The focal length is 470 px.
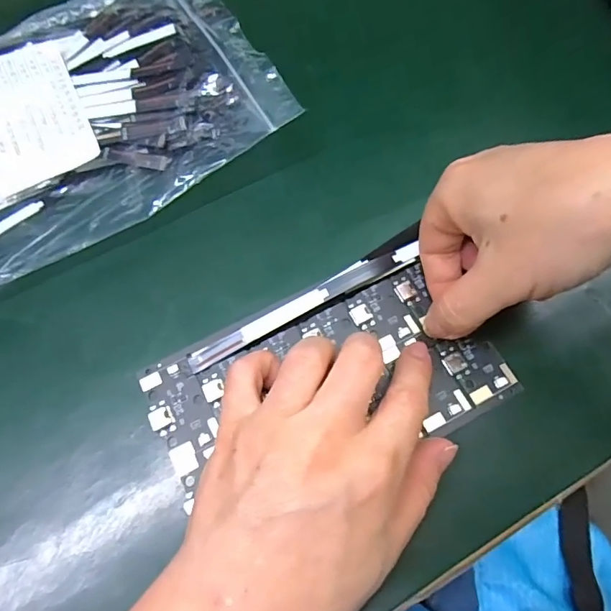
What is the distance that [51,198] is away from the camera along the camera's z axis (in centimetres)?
21.5

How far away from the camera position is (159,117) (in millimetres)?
216

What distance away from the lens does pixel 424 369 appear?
173 millimetres

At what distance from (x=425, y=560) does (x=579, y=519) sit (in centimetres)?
27.9

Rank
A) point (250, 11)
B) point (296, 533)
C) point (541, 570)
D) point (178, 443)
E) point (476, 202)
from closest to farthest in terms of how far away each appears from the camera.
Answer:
1. point (296, 533)
2. point (476, 202)
3. point (178, 443)
4. point (250, 11)
5. point (541, 570)

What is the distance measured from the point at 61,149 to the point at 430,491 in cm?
21.3

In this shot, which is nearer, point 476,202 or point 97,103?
point 476,202

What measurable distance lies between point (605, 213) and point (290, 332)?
0.12m

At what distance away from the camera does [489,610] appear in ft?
1.05

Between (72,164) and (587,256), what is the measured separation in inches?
8.31

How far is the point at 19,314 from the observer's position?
0.652ft

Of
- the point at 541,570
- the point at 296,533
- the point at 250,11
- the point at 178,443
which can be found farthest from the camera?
the point at 541,570

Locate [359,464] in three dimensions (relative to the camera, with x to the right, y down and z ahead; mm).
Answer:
(16, 46, 135)

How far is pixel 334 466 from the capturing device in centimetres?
13.4

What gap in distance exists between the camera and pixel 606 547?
1.166ft

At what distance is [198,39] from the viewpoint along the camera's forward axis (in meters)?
0.22

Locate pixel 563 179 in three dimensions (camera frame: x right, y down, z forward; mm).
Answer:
(72, -35, 131)

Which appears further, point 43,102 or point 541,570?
point 541,570

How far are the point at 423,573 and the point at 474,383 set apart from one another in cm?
7.1

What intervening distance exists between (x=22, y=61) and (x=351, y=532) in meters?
0.25

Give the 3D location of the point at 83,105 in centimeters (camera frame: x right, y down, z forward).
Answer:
(-10.6, -9.5, 22.3)

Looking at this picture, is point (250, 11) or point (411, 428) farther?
point (250, 11)

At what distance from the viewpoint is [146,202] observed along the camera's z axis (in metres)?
0.21
